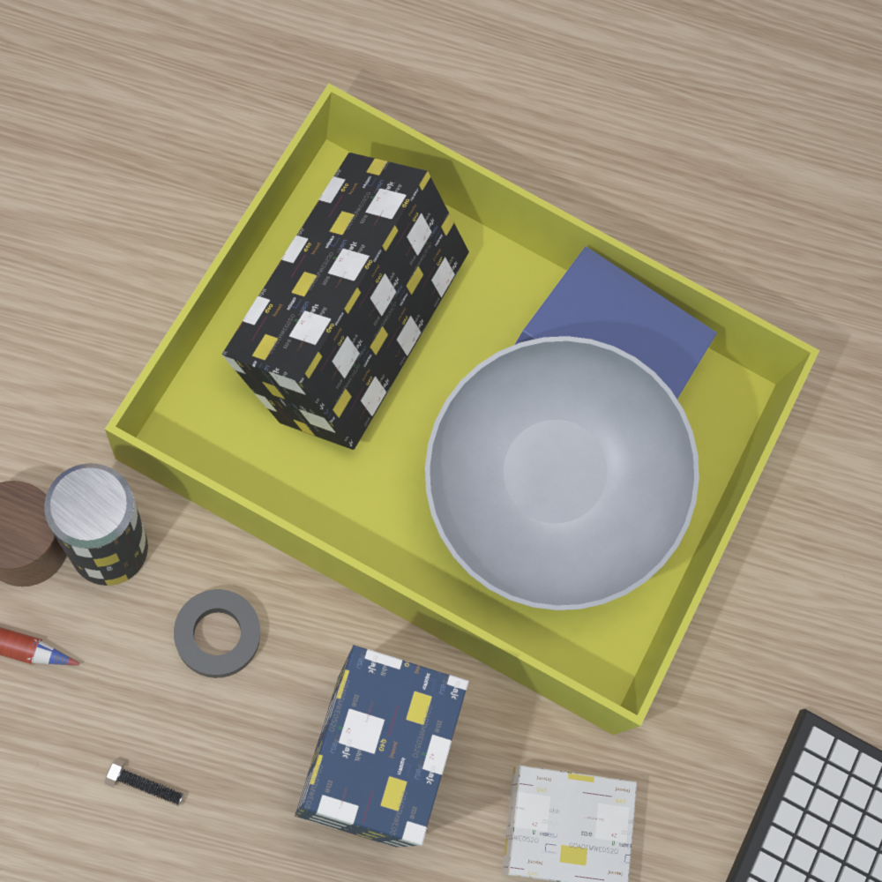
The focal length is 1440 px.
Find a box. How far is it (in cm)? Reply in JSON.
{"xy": [569, 826], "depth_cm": 95.7}
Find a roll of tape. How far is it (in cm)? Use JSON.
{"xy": [201, 610], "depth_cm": 97.5}
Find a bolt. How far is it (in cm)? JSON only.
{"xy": [140, 783], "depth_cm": 94.5}
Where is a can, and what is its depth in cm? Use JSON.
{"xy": [97, 523], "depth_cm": 86.7}
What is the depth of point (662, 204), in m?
1.125
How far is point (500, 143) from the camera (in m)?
1.122
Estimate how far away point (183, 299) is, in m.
1.054
